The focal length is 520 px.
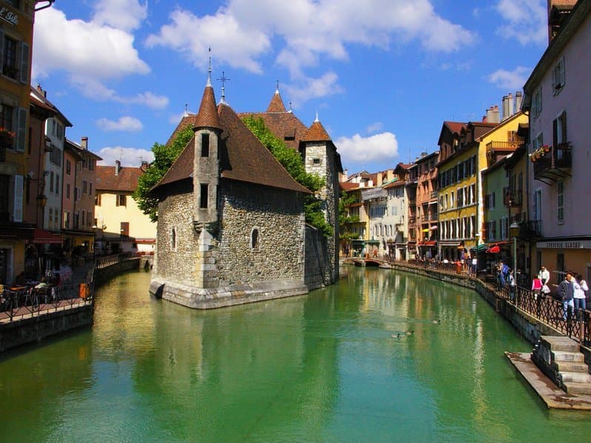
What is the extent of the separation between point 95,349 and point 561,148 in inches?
652

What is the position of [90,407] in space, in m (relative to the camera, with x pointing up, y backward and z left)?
(-3.89, -10.92, 4.29)

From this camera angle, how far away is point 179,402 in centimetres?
1139

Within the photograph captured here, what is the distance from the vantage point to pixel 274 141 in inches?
1270

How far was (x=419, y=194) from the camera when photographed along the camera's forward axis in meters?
55.9

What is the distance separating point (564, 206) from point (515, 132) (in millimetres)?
17478

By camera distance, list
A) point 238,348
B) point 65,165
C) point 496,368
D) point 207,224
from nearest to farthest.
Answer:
point 496,368 → point 238,348 → point 207,224 → point 65,165

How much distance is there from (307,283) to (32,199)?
50.9 ft

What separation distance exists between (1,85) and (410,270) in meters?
38.7

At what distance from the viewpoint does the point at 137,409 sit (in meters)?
10.9

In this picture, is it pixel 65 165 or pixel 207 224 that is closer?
pixel 207 224

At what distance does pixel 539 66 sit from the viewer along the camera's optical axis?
20.8m

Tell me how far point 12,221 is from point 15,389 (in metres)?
7.98

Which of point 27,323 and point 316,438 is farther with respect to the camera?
point 27,323

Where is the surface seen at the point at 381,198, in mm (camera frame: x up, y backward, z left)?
(2977, -67713, -11370)

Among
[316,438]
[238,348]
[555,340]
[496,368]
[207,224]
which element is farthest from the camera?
[207,224]

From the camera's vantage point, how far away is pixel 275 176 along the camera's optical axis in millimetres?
27978

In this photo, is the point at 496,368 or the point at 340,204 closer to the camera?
the point at 496,368

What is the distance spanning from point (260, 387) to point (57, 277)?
1369 centimetres

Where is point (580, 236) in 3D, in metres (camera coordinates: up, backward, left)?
(-0.49, -16.32, -9.15)

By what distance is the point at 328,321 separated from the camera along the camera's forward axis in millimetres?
20768

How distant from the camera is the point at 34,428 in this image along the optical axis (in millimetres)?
9763

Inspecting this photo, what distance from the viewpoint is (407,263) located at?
5106 centimetres
